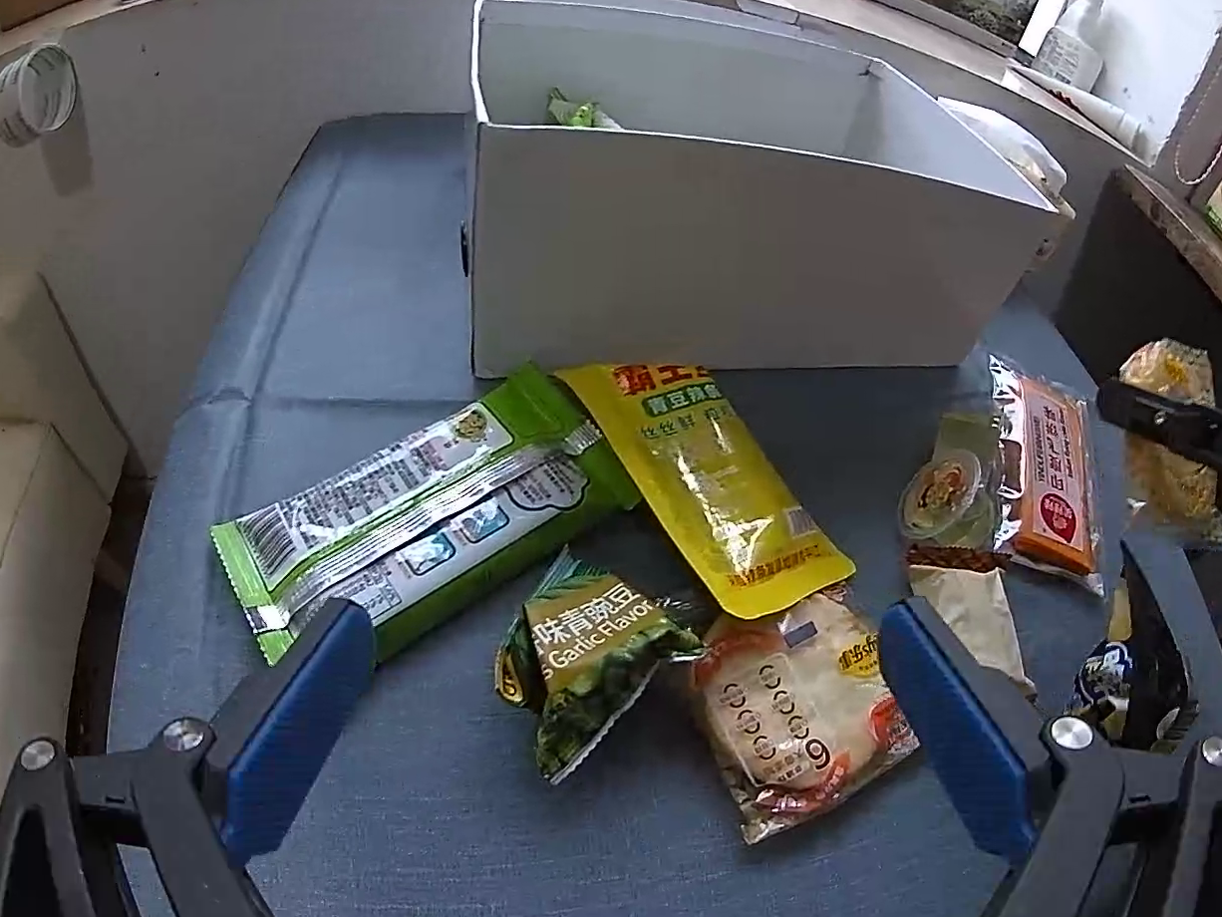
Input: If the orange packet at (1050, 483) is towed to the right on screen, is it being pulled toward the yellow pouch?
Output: no
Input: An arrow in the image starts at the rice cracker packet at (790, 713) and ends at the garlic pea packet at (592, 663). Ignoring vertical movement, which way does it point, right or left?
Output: left
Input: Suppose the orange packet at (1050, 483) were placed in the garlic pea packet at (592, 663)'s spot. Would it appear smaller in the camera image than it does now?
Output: no
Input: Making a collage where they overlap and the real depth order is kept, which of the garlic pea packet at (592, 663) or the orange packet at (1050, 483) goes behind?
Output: the orange packet
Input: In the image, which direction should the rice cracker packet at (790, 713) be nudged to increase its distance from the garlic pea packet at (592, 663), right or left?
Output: right
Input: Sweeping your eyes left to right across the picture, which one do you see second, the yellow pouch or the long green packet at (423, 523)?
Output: the yellow pouch
